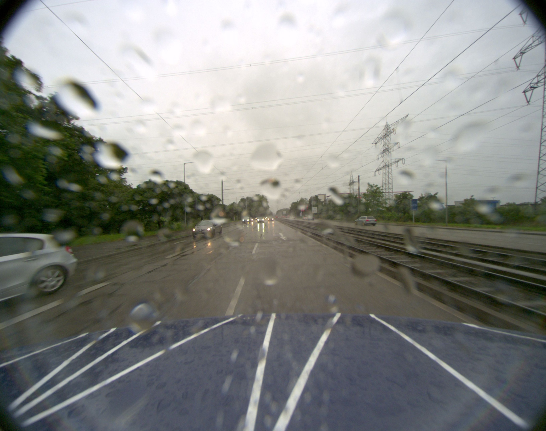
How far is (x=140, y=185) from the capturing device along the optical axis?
19233 millimetres

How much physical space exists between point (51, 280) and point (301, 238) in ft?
38.8

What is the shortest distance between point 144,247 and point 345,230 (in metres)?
18.0

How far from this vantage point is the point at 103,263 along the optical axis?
781cm

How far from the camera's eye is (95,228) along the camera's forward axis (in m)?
21.8

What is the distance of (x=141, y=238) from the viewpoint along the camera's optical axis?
50.9ft

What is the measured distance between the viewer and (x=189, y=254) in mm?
8942

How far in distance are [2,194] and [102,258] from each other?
994cm

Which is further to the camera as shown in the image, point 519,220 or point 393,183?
point 393,183

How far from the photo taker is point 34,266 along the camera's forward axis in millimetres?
3987

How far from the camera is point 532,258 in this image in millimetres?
6786

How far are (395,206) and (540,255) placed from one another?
2951cm

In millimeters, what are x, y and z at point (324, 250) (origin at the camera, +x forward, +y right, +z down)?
(9163, 2389, 1569)

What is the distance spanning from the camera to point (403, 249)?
32.4 ft

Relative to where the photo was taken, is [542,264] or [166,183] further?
[166,183]

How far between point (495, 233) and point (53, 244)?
2695cm

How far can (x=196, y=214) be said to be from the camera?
29747 millimetres

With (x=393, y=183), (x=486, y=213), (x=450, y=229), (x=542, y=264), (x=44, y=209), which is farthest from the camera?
(x=393, y=183)

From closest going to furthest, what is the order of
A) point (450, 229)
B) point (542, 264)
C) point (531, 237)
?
point (542, 264), point (531, 237), point (450, 229)

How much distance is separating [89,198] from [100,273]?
12653 mm

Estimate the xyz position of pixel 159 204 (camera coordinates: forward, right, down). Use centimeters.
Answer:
(1936, -1157, -131)

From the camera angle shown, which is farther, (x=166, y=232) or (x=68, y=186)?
(x=166, y=232)

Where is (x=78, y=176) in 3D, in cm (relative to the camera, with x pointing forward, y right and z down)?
(1557, -1586, -332)
